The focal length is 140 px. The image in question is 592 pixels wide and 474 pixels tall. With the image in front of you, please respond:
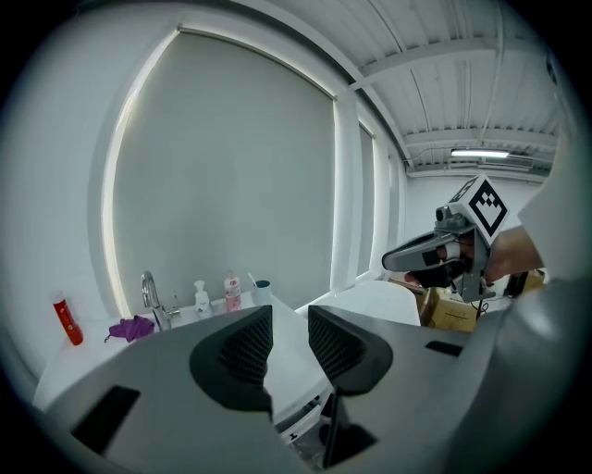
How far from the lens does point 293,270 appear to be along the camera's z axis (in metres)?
1.00

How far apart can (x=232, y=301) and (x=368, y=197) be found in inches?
73.94

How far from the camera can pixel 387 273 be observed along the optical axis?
1.91 metres

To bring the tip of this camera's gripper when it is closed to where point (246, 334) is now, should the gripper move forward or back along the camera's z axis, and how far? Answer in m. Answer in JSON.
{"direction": "back", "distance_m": 0.039}

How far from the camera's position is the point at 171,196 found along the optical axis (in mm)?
498

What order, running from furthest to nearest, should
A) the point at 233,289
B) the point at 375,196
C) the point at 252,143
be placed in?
1. the point at 375,196
2. the point at 252,143
3. the point at 233,289

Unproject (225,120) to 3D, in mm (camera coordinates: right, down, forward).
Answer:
(-384, -638, 582)

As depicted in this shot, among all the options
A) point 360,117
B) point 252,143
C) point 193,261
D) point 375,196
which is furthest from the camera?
point 375,196

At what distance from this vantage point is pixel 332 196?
120.6 centimetres

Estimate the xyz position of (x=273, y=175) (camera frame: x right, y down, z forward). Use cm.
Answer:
(-13.9, -38.6, 82.0)

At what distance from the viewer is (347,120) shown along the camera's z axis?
1071 millimetres

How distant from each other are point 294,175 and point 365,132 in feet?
5.16

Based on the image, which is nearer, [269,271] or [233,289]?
[233,289]

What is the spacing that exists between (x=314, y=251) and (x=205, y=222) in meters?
0.80

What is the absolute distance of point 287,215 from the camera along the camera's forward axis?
0.92m

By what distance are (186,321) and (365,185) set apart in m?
2.05

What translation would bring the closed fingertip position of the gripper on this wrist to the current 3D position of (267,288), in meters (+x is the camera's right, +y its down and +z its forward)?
(-0.133, 0.175, 0.487)

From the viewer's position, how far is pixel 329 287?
1327 millimetres

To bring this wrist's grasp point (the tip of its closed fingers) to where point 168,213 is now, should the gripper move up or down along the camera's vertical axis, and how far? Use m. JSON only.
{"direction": "up", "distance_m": 0.162}

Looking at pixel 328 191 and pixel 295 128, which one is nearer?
pixel 295 128

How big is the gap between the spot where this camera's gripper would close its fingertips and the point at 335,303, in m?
0.99

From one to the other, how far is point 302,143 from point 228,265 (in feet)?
3.21

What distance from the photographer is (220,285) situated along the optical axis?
0.69 m

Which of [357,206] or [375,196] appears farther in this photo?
[375,196]

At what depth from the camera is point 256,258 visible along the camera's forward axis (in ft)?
2.66

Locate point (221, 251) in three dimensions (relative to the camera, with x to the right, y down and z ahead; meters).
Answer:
(-0.387, 0.073, 0.677)

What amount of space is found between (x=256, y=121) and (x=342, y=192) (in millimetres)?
880
